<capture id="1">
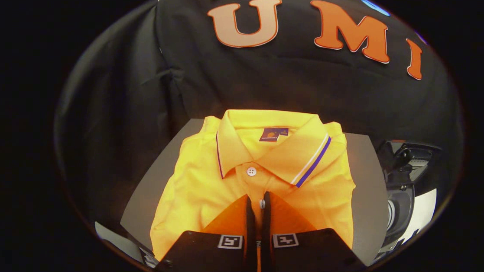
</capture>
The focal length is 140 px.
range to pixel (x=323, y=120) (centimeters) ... 61.5
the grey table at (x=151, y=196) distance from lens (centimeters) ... 19.1
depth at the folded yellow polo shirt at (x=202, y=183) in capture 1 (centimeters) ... 16.8
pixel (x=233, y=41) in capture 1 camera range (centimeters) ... 48.1
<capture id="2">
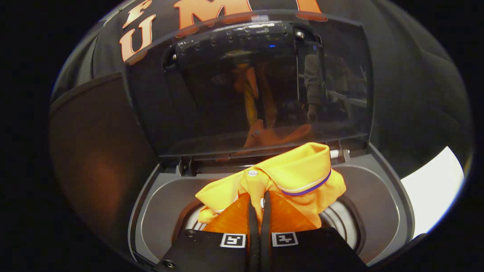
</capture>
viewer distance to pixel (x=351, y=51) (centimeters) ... 15.5
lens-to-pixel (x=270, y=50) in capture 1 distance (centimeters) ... 47.1
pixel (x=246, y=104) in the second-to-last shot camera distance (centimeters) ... 71.2
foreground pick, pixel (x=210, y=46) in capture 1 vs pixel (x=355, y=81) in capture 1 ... pixel (x=355, y=81) in capture 1
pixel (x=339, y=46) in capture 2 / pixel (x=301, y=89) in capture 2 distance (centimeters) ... 12.4
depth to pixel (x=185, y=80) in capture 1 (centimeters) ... 69.7
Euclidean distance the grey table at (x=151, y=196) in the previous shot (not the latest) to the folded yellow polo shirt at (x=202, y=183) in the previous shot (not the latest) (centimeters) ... 13.5
